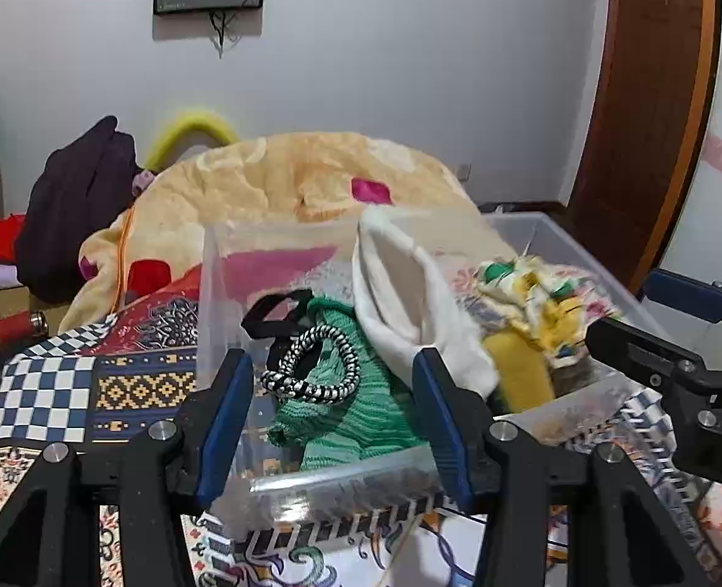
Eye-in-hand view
Q1. As seen in the photo, which lies farther from the camera: the spot at x=301, y=435 or the spot at x=53, y=376?
A1. spot at x=53, y=376

Q2. Given the spot at x=72, y=206 and the spot at x=431, y=279, return the one closer to the camera.
A2. spot at x=431, y=279

Q3. Point to a white cloth, then give the depth in centimetres.
A3. x=413, y=308, 16.7 cm

